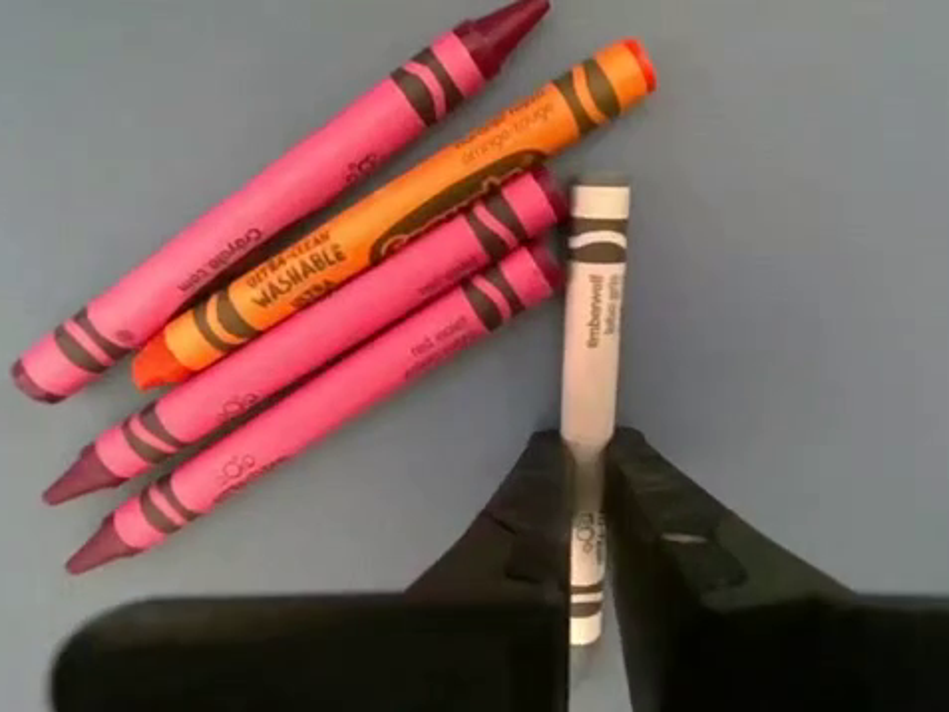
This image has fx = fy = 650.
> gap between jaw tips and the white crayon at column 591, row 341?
Looks like 24 mm.
